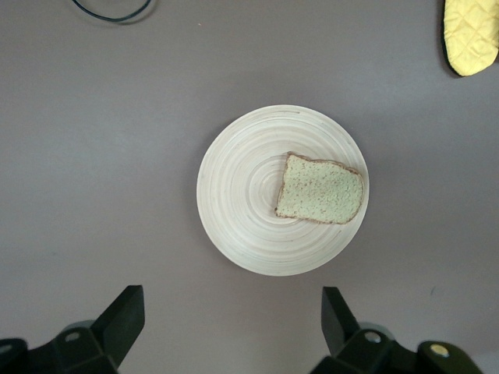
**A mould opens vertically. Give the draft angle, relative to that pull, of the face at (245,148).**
74 deg

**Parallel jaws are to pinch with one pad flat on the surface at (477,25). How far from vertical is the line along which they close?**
1 deg

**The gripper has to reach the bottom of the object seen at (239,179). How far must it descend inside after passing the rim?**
1.1 in

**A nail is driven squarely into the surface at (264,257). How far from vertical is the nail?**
10 deg

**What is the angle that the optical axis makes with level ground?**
80 deg

